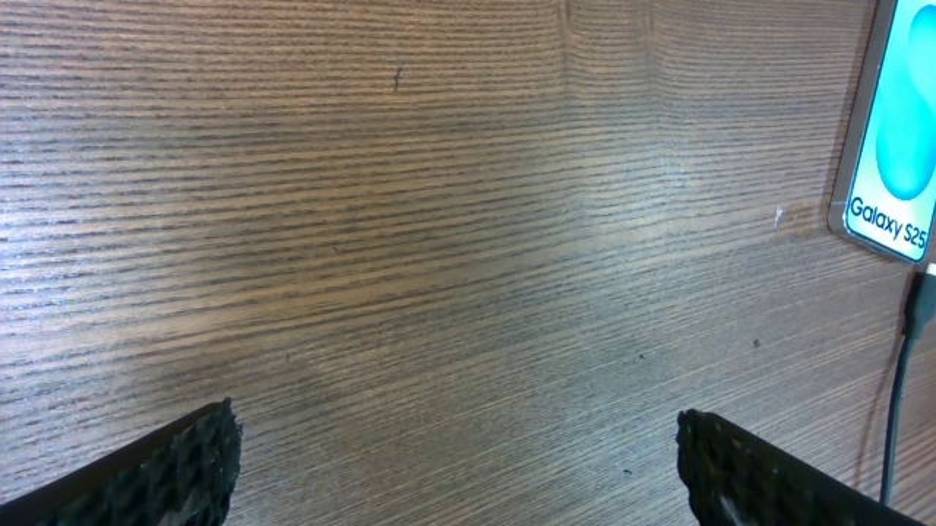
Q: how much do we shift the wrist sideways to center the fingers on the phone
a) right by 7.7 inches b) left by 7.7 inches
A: a)
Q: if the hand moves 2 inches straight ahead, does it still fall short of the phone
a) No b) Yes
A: b)
